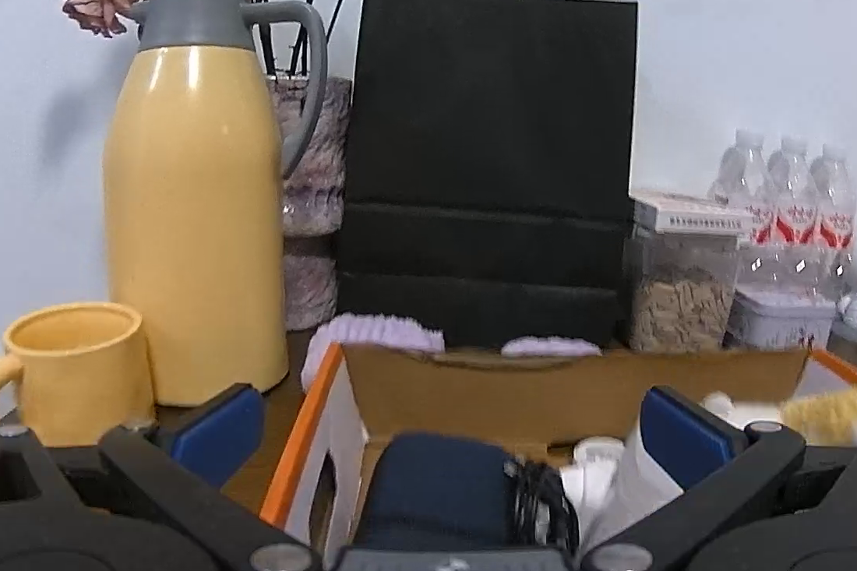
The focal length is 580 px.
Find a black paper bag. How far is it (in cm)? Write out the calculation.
Pixel: (491, 174)
Edges: (351, 114), (630, 138)
Span in the image = sqrt((630 - 351)**2 + (138 - 114)**2) = 280 px
Actual span ~ 24.5 cm
Distance from the camera = focal length * actual span / span in the image = 580 * 24.5 / 280 = 50.8 cm
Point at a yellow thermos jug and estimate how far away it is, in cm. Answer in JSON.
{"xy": [192, 198], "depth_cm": 34.4}
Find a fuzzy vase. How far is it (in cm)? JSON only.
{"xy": [316, 190], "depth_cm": 50.6}
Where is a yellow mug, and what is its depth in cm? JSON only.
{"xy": [71, 373], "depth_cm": 26.4}
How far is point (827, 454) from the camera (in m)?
0.084
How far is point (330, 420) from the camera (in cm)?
26.9
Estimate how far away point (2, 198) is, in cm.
62.6
